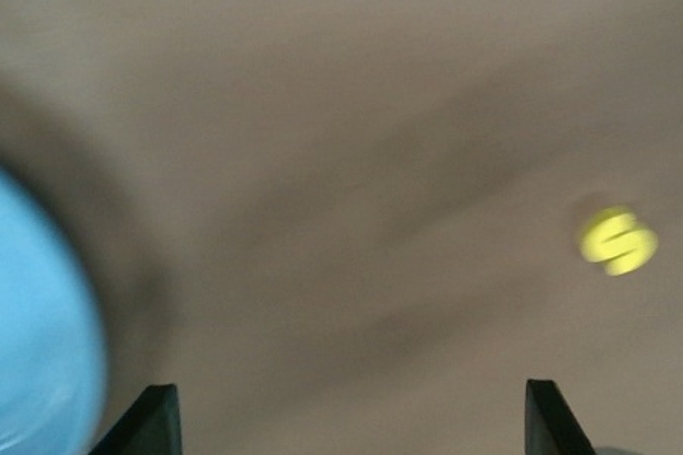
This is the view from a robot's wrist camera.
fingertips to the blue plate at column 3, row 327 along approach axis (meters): 0.061
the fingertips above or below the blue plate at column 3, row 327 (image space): below
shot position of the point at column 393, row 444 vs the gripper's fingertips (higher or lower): lower
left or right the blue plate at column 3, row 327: left
